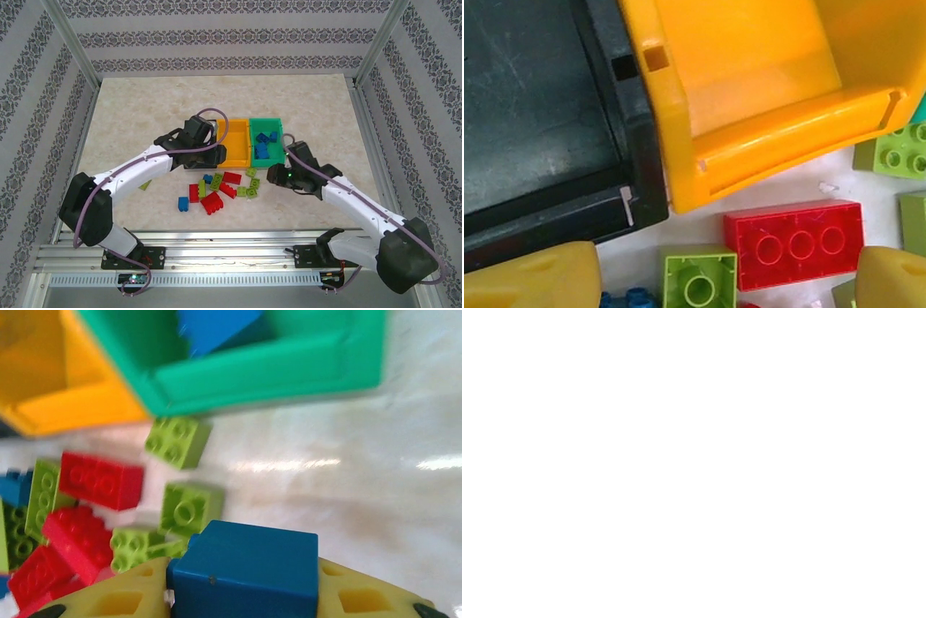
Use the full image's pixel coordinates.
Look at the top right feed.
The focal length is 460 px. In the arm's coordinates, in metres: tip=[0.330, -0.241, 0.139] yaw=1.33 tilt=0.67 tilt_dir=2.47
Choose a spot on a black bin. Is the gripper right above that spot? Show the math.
Black bin: at (480, 52)
Spot straight below the gripper: (657, 220)
Gap right in the picture ≈ -0.072 m
Gap up in the picture ≈ 0.069 m
Picture right, in the arm's axes = (cos(yaw), sin(yaw)) = (cos(1.33), sin(1.33)) = (0.238, 0.971)
Picture up, in the arm's axes = (-sin(yaw), cos(yaw)) = (-0.971, 0.238)
Move = gap right × picture right + gap up × picture up = -0.072 × (0.238, 0.971) + 0.069 × (-0.971, 0.238) = (-0.084, -0.053) m
New position = tip + move = (0.330, -0.241) + (-0.084, -0.053) = (0.246, -0.294) m
Distance to move = √((-0.084)² + (-0.053)²) = 0.099 m
Lined up (within 0.02 m)? 0.099 ≥ 0.02, so no
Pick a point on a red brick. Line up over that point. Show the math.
Red brick: at (792, 242)
Spot straight below the gripper: (657, 220)
Gap right in the picture ≈ 0.067 m
Gap up in the picture ≈ -0.013 m
Picture right, in the arm's axes = (cos(yaw), sin(yaw)) = (cos(1.33), sin(1.33)) = (0.238, 0.971)
Picture up, in the arm's axes = (-sin(yaw), cos(yaw)) = (-0.971, 0.238)
Move = gap right × picture right + gap up × picture up = 0.067 × (0.238, 0.971) + (-0.013) × (-0.971, 0.238) = (0.029, 0.062) m
New position = tip + move = (0.330, -0.241) + (0.029, 0.062) = (0.359, -0.179) m
Distance to move = √(0.029² + 0.062²) = 0.068 m
Lined up to begin with (within 0.02 m)? 0.068 ≥ 0.02, so no
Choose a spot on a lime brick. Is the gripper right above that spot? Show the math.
Lime brick: at (699, 307)
Spot straight below the gripper: (657, 220)
Gap right in the picture ≈ 0.024 m
Gap up in the picture ≈ -0.040 m
Picture right, in the arm's axes = (cos(yaw), sin(yaw)) = (cos(1.33), sin(1.33)) = (0.238, 0.971)
Picture up, in the arm's axes = (-sin(yaw), cos(yaw)) = (-0.971, 0.238)
Move = gap right × picture right + gap up × picture up = 0.024 × (0.238, 0.971) + (-0.040) × (-0.971, 0.238) = (0.045, 0.014) m
New position = tip + move = (0.330, -0.241) + (0.045, 0.014) = (0.375, -0.227) m
Distance to move = √(0.045² + 0.014²) = 0.047 m
Lined up (within 0.02 m)? 0.047 ≥ 0.02, so no
